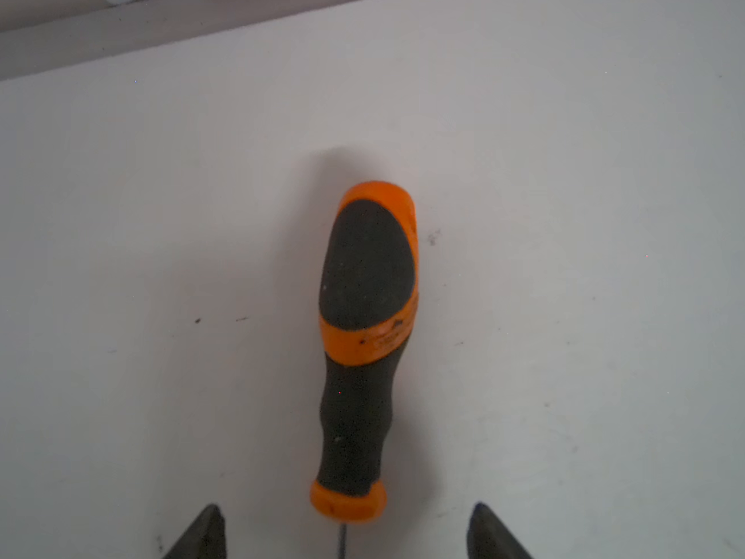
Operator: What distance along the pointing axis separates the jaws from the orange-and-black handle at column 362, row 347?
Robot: Approx. 1.9 cm.
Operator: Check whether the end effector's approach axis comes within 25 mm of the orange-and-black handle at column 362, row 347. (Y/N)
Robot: N.
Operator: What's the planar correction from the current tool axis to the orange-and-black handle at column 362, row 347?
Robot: 0.6 cm right, 3.6 cm up.
